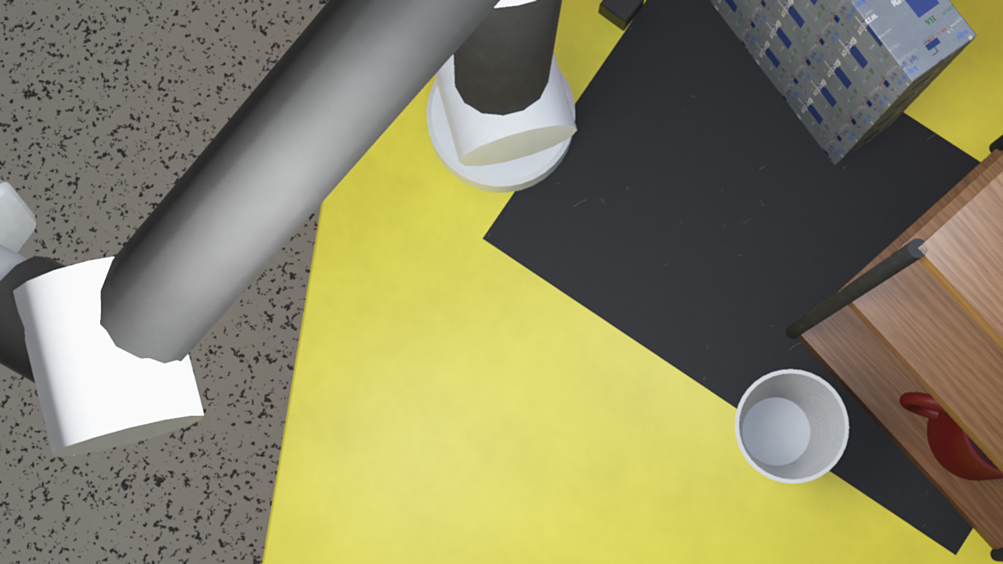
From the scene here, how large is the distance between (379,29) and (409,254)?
0.524 meters

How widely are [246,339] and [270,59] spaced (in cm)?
37.0

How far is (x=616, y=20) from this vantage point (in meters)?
1.437

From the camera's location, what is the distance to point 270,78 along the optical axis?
3.123 ft

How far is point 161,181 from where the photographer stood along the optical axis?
7.325 feet

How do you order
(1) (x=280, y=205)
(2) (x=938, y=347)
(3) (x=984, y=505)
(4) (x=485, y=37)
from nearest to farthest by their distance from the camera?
(1) (x=280, y=205) → (4) (x=485, y=37) → (2) (x=938, y=347) → (3) (x=984, y=505)

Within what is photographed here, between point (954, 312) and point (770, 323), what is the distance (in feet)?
0.803

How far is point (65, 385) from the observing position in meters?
1.000

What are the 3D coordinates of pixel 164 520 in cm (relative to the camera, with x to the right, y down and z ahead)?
(-42.5, 30.1, 217.2)

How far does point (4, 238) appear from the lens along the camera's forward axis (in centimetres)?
109.5

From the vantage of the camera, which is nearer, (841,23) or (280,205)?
(280,205)

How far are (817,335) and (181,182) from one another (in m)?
0.612

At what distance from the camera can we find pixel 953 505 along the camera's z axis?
1.393m

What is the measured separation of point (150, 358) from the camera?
1.006 metres

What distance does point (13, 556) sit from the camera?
216.6 centimetres

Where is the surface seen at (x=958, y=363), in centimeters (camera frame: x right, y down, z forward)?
(31.5, 5.6, 118.5)

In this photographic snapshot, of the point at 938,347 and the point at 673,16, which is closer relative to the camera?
the point at 938,347
